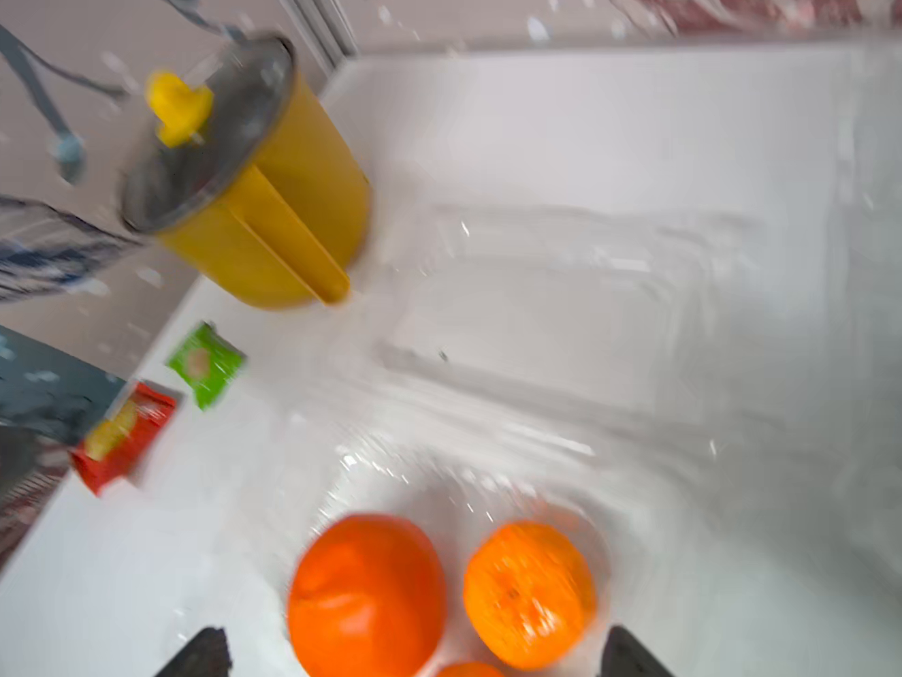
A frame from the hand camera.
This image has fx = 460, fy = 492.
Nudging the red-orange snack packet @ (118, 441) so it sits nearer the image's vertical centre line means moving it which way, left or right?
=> right
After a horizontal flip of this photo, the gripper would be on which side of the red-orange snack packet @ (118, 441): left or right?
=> left
